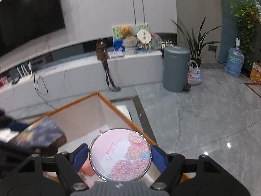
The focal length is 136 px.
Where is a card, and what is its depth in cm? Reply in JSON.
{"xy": [40, 134], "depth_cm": 17.6}
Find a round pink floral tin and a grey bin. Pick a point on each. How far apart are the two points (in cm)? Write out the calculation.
Round pink floral tin: at (120, 155), depth ≈ 12.3 cm
Grey bin: at (175, 69), depth ≈ 107.0 cm
Gap across the image ≈ 65.3 cm
Depth gap = 107.0 − 12.3 = 94.7 cm
Straight-line distance = √(gap across the image² + depth gap²) = √(65.3² + 94.7²) = 115.0 cm
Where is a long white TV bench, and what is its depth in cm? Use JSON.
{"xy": [78, 74], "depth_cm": 121.9}
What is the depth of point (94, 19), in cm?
110.7
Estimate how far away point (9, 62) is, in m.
1.178
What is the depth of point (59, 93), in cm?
130.7
